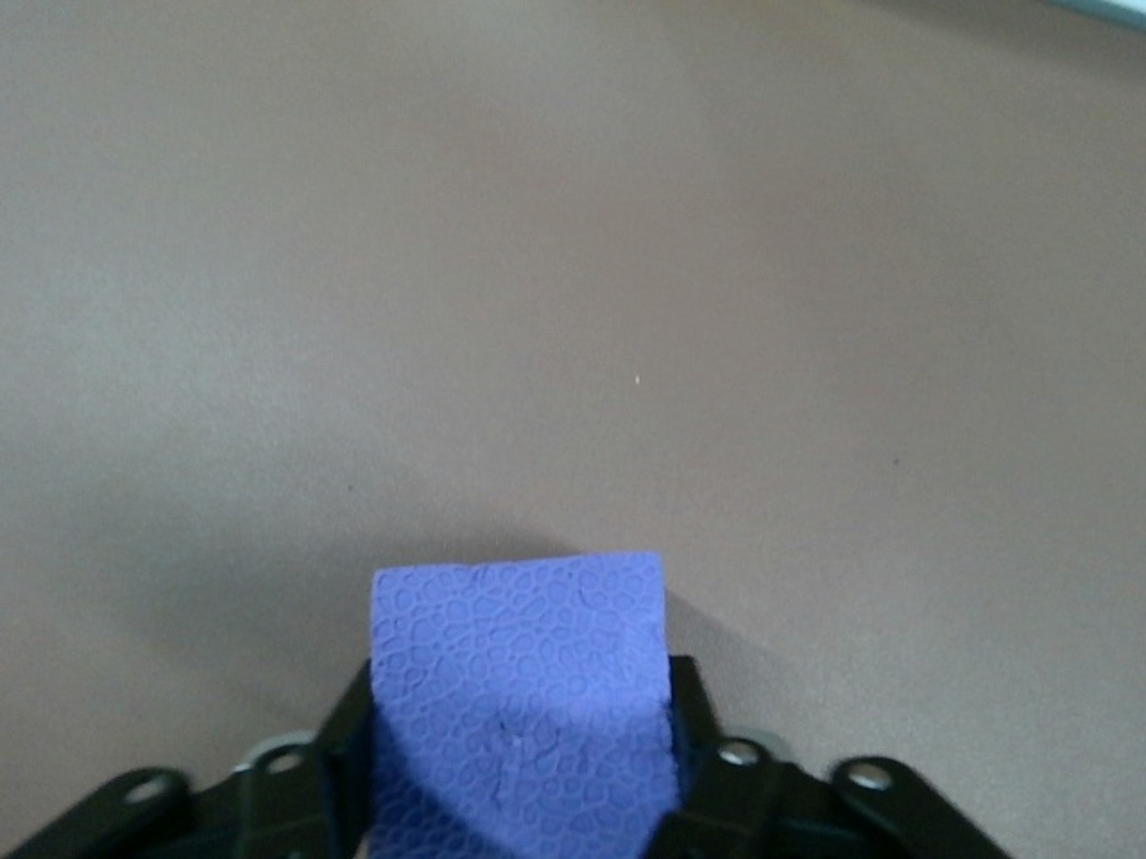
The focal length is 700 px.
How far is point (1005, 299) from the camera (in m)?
0.22
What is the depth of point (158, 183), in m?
0.25
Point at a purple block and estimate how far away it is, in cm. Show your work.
Pixel: (523, 734)
Opposite edges: (376, 705), (667, 705)
Size in pixels = 667 - 376 = 291 px
Actual size ≈ 5.6 cm
Distance from the camera = focal length · actual size / size in pixels = 700 · 5.6 / 291 = 13.5 cm
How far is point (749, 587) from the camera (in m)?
0.19
